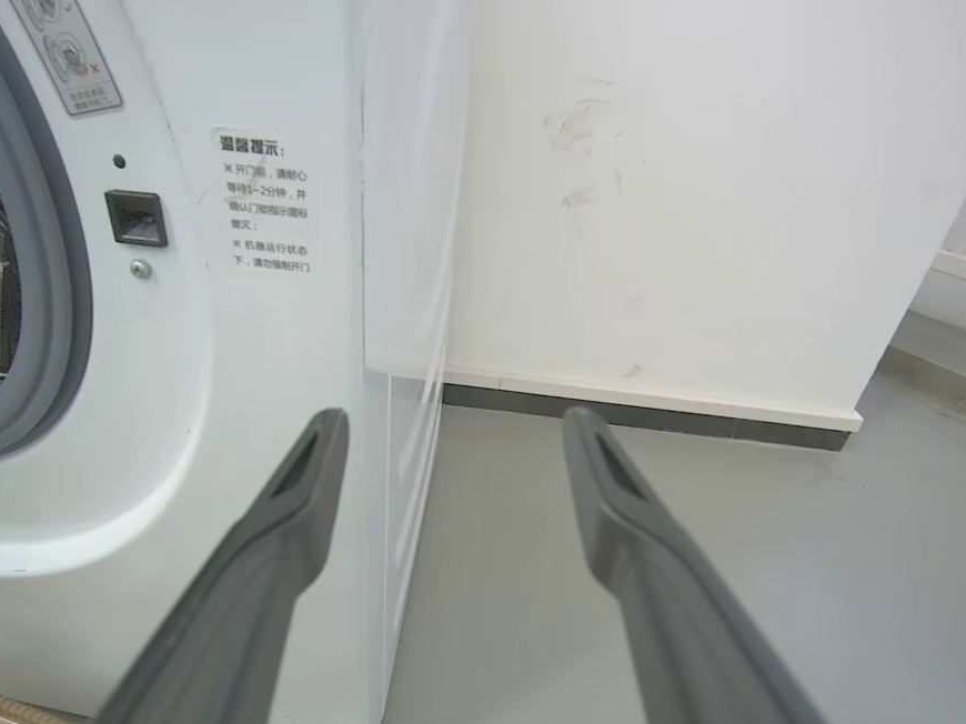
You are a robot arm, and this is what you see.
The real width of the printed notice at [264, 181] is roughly three centimetres.
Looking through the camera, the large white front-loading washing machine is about twenty-three centimetres away.
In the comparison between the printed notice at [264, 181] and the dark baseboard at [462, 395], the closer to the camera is the printed notice.
